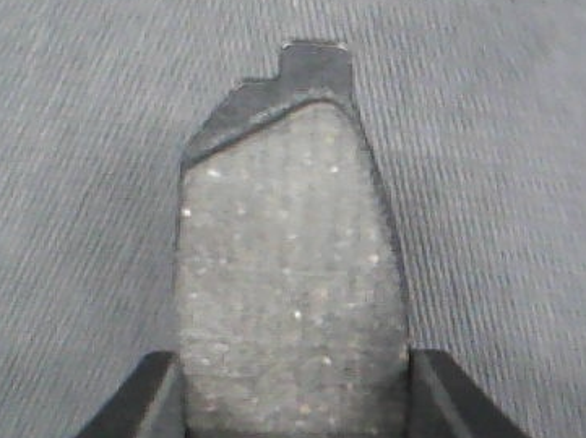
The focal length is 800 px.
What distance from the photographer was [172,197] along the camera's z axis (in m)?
0.163

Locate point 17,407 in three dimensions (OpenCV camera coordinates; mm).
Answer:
(-58, 40, 169)

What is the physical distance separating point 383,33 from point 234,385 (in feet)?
0.271

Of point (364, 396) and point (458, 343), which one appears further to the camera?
point (458, 343)

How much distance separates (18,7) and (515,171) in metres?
0.107

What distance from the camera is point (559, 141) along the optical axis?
6.48 inches

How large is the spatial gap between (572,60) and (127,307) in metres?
0.105

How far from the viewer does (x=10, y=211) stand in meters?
0.167

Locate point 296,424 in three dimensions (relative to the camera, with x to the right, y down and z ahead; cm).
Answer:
(0.0, 3.0, 11.8)

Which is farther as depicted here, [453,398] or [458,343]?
[458,343]

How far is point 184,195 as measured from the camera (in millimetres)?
116

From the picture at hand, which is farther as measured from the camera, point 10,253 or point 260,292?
point 10,253

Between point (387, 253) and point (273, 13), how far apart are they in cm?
6.9

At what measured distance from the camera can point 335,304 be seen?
0.384ft

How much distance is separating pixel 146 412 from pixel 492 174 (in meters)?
0.096

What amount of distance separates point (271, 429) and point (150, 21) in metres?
0.090

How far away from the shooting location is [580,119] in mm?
164

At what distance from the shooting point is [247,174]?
0.115m

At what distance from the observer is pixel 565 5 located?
0.163 metres

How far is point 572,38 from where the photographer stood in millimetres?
164

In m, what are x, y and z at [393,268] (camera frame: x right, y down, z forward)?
(0.015, 0.007, 0.117)
